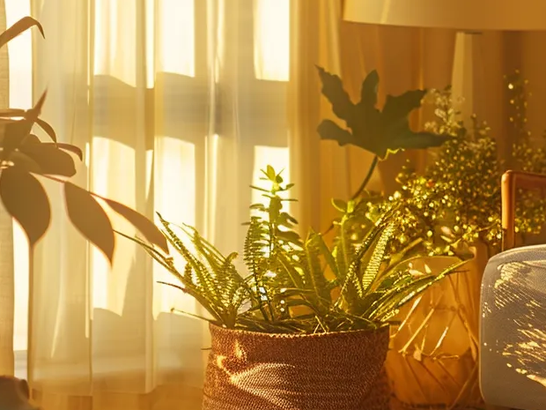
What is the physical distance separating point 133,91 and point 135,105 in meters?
0.03

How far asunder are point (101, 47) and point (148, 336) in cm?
64

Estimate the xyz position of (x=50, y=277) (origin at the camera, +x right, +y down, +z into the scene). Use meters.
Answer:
(-0.47, 0.15, 3.05)

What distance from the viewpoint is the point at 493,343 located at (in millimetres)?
2736

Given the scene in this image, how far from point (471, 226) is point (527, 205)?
0.50ft

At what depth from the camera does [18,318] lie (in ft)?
10.2

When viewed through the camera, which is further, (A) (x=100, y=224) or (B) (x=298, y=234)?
(B) (x=298, y=234)

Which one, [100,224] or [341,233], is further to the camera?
[341,233]

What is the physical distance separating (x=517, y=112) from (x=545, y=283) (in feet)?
2.93

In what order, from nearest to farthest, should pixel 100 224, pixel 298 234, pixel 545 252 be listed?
pixel 100 224, pixel 545 252, pixel 298 234

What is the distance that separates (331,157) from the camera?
10.9ft

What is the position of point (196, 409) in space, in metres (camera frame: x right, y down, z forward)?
(-0.17, 0.47, 3.24)

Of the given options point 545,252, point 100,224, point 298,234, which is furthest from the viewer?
point 298,234

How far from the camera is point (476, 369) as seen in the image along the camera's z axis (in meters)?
3.24

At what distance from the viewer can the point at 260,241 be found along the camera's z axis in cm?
283

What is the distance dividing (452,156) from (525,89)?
519mm

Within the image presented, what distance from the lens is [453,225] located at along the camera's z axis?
310cm

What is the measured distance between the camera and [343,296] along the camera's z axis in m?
2.80

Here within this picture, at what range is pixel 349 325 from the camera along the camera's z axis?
9.07ft

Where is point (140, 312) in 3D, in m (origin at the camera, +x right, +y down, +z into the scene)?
(-0.29, 0.24, 3.14)

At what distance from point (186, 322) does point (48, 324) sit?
0.32 meters

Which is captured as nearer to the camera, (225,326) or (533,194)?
(225,326)

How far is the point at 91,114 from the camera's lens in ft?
9.94
